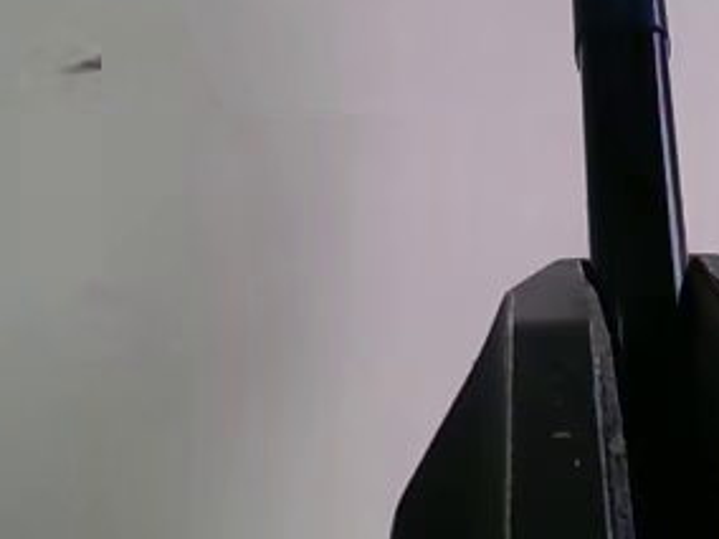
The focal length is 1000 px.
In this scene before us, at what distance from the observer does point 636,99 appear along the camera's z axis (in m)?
0.09

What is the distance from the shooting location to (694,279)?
8.5cm

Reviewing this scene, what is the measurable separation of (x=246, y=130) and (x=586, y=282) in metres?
0.07

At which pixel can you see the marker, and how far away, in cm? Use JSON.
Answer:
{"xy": [621, 61], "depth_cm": 9.3}

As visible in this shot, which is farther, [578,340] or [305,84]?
[305,84]

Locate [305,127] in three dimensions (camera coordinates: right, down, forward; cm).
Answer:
(-0.8, -2.1, 15.0)

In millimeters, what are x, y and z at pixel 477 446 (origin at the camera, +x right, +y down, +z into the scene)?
(8, 12, 67)

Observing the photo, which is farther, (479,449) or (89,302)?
(89,302)

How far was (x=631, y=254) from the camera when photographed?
0.09 m

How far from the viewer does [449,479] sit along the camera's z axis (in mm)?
66

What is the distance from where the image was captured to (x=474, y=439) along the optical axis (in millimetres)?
68

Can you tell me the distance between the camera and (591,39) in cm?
9.5

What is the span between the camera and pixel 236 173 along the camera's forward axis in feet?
0.48

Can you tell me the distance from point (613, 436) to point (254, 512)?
0.238ft

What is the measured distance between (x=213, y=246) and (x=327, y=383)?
0.03 metres

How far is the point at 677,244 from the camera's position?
0.09 metres
